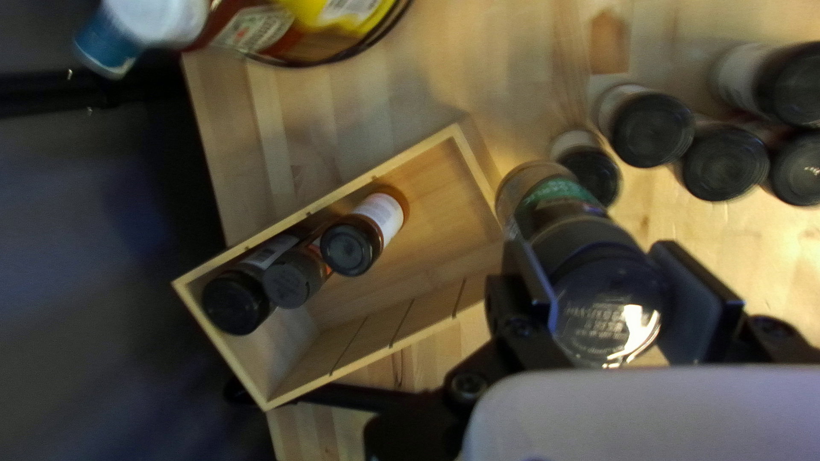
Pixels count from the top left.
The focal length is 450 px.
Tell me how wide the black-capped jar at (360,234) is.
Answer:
39 millimeters
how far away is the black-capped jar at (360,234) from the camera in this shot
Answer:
333 millimeters
